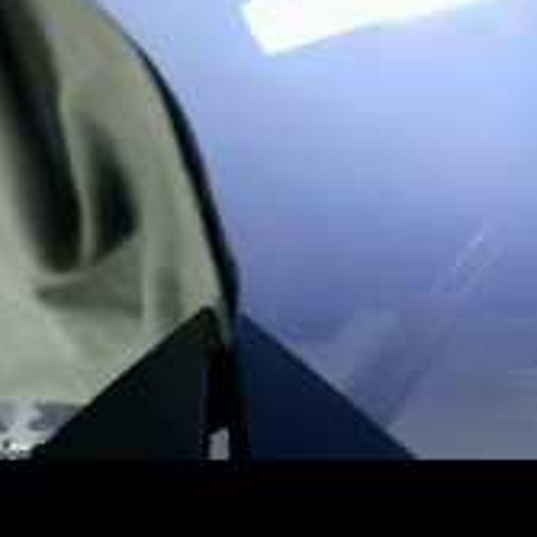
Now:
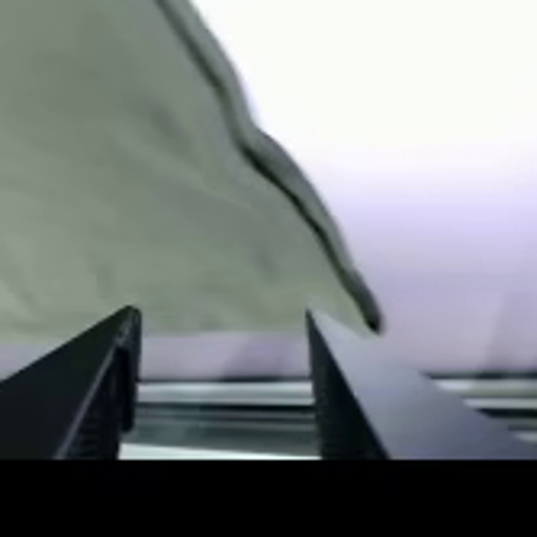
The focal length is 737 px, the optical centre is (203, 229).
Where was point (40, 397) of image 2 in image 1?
on the gripper
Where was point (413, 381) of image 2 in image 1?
on the gripper
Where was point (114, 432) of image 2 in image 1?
on the gripper
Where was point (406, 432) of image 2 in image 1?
on the gripper
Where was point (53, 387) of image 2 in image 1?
on the gripper
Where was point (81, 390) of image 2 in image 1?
on the gripper
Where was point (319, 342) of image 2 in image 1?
on the gripper
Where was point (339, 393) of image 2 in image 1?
on the gripper
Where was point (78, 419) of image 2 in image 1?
on the gripper
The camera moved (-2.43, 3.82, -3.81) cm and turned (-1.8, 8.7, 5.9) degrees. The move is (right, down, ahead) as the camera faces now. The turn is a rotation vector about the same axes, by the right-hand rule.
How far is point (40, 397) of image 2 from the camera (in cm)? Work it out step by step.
Match in image 1: it moves with the camera, so can't triangulate
Estimated depth ≈ 11.6 cm
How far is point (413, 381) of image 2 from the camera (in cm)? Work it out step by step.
Match in image 1: it moves with the camera, so can't triangulate
Estimated depth ≈ 12.6 cm
